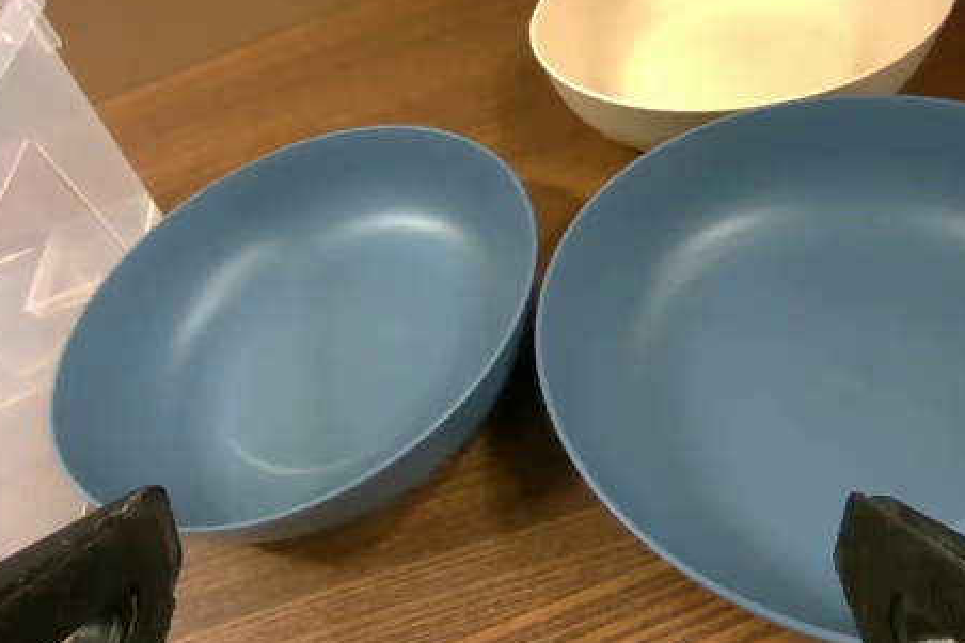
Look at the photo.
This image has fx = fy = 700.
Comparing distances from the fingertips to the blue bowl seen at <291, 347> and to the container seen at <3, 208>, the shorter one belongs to the blue bowl.
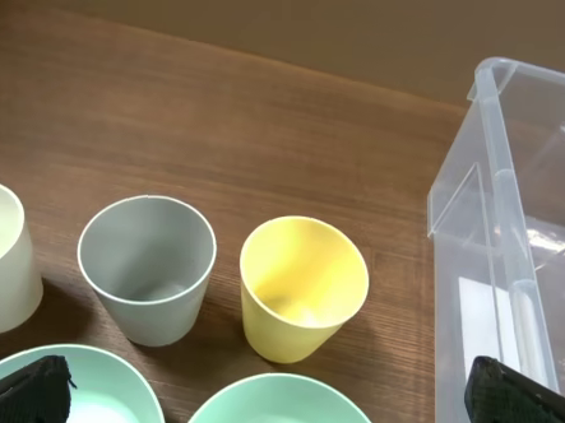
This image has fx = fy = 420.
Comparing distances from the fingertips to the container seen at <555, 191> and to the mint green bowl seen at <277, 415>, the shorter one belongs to the mint green bowl.
